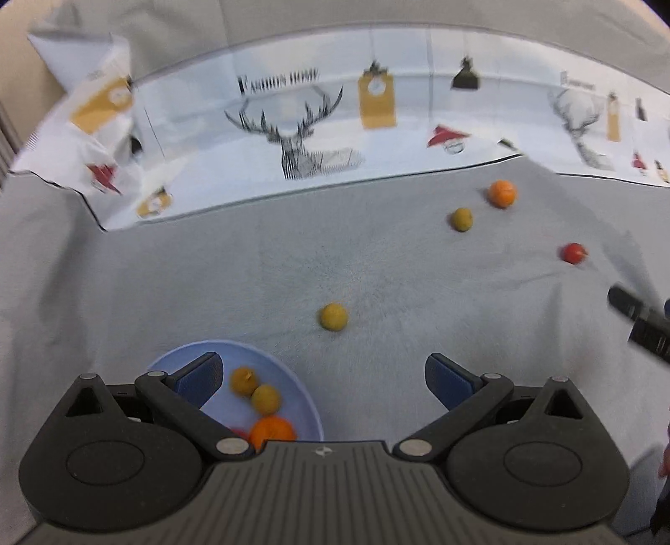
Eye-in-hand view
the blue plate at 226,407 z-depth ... 0.253 metres
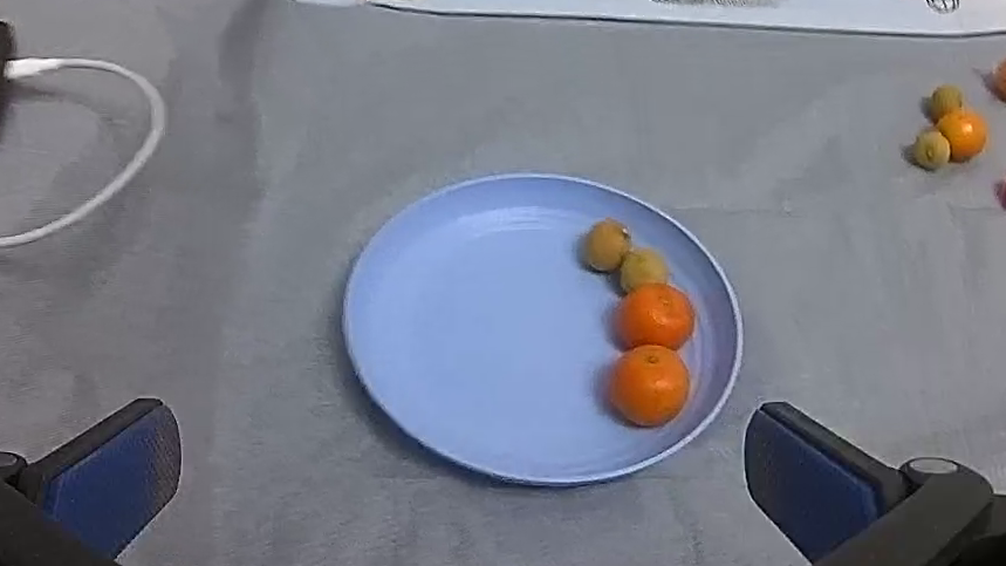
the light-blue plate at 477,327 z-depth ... 0.433 metres
